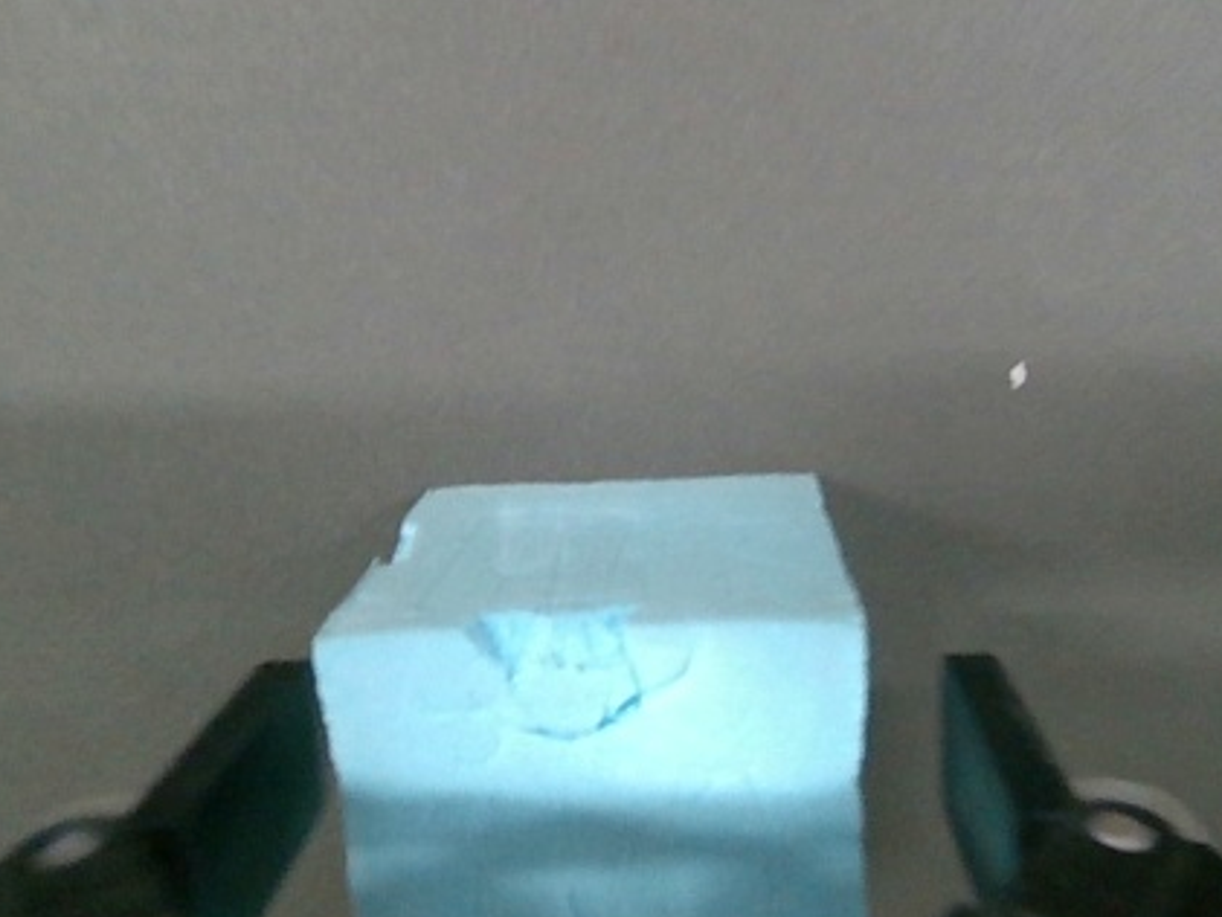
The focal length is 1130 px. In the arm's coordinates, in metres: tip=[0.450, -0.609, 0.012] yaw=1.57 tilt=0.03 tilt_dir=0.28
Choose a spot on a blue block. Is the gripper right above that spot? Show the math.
Blue block: at (599, 692)
Where the gripper would land: (635, 736)
Error right in the image ≈ -0.001 m
Error up in the image ≈ 0.023 m
Image right, in the arm's axes = (cos(yaw), sin(yaw)) = (cos(1.57), sin(1.57)) = (0.001, 1.000)
Image up, in the arm's axes = (-sin(yaw), cos(yaw)) = (-1.000, 0.001)
Move = error right × image right + error up × image up = -0.001 × (0.001, 1.000) + 0.023 × (-1.000, 0.001) = (-0.023, -0.001) m
Goal = tip + move = (0.450, -0.609) + (-0.023, -0.001) = (0.427, -0.610) m
Length of the move = √((-0.023)² + (-0.001)²) = 0.023 m
Lined up (within 0.02 m)? 0.023 ≥ 0.02, so no
